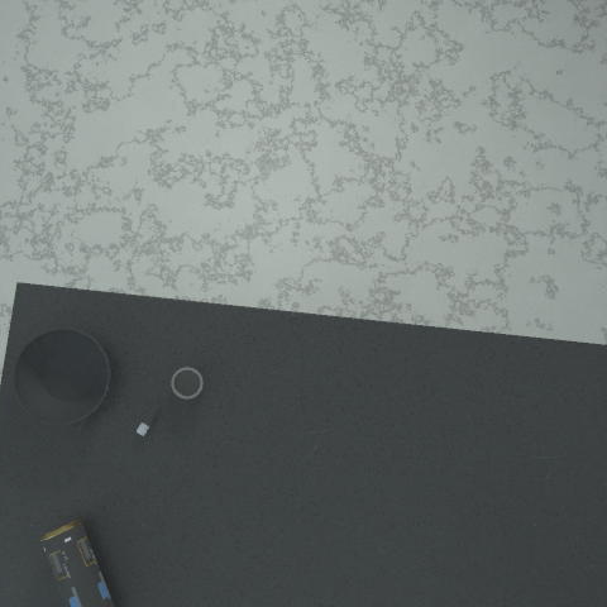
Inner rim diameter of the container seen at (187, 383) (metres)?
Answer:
Roughly 0.035 m.
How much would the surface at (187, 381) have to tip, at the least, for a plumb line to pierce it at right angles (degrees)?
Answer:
Roughly 1 deg.
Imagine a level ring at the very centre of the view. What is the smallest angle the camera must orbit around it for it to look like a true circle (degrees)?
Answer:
Roughly 9 deg.
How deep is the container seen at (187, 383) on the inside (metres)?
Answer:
Roughly 0.022 m.
